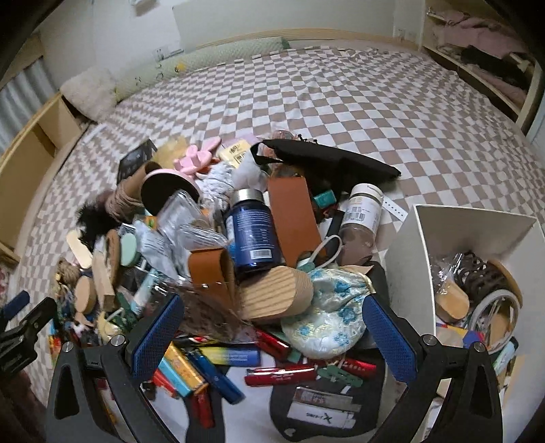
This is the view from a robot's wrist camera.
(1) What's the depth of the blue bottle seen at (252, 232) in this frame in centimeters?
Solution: 20.4
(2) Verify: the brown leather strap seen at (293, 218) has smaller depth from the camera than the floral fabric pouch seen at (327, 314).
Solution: no
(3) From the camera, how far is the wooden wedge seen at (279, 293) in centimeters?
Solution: 17.6
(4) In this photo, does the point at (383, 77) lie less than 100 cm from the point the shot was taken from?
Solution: yes
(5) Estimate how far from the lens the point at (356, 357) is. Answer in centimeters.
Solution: 19.6
